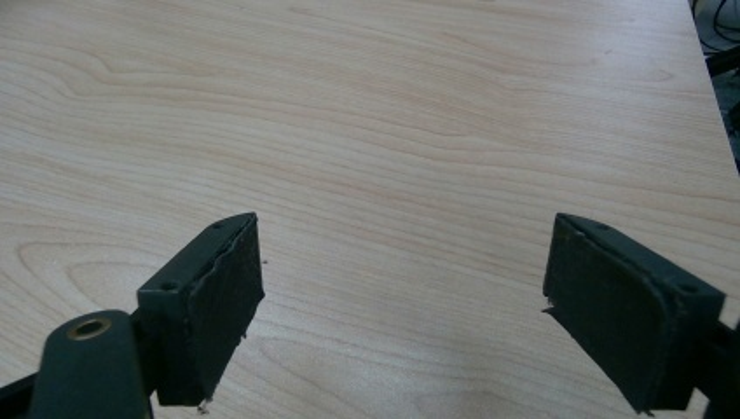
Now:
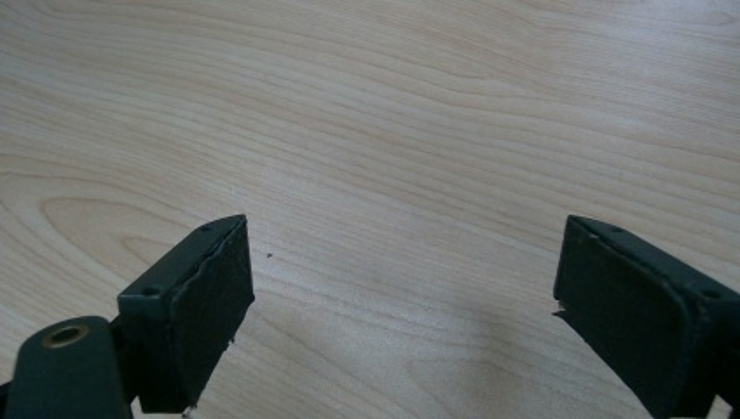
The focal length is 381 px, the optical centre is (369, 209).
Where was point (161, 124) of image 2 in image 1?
[176, 190]
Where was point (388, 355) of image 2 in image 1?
[397, 392]
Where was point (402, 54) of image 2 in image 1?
[390, 118]
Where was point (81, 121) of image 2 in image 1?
[102, 191]
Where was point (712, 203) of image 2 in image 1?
[674, 234]
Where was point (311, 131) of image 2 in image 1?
[314, 190]
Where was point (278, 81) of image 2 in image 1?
[281, 146]
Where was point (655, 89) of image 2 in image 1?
[613, 138]
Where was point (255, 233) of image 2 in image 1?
[267, 283]
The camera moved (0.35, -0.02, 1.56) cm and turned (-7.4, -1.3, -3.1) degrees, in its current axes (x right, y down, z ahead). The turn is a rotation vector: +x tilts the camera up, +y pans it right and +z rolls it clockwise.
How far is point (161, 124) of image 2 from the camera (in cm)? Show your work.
Match in image 1: (176, 190)
Lens distortion: small
Without the rotation = (176, 190) rotated by (7.4, 1.3, 3.1) degrees = (186, 130)
Parallax in x = 186 - 161 = 25 px
Pixels from centre = 186 - 369 = -183 px
Depth = (focal length × move right - pixels from centre × move ahead) / parallax = (381 × 0.35 - (-183) × 1.56) / 25 = (133.35 - (-285.48)) / 25 = 418.83 / 25 = 16.8 cm
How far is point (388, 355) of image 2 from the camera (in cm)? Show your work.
Match in image 1: (397, 392)
Lens distortion: small
Without the rotation = (397, 392) rotated by (7.4, 1.3, 3.1) degrees = (396, 336)
Parallax in y = 336 - 355 = -19 px
Pixels from centre = 336 - 209 = 127 px
Depth = (focal length × move down - pixels from centre × move ahead) / parallax = (381 × (-0.02) - 127 × 1.56) / (-19) = (-7.62 - 198.12) / (-19) = -205.74 / (-19) = 10.8 cm
